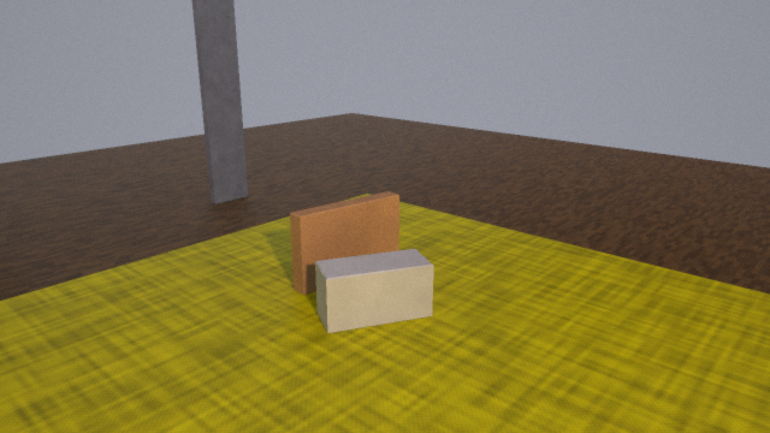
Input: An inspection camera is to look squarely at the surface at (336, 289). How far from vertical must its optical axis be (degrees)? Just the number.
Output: 90
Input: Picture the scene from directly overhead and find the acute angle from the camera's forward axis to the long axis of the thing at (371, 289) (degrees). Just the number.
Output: 71
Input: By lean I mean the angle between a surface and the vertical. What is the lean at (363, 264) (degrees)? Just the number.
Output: 90
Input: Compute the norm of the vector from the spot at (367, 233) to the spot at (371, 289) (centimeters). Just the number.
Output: 7.3
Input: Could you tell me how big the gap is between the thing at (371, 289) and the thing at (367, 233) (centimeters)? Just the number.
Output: 2.5
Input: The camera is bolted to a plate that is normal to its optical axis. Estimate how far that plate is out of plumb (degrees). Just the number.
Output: 18
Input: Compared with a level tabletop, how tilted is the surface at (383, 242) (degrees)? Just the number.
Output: 90
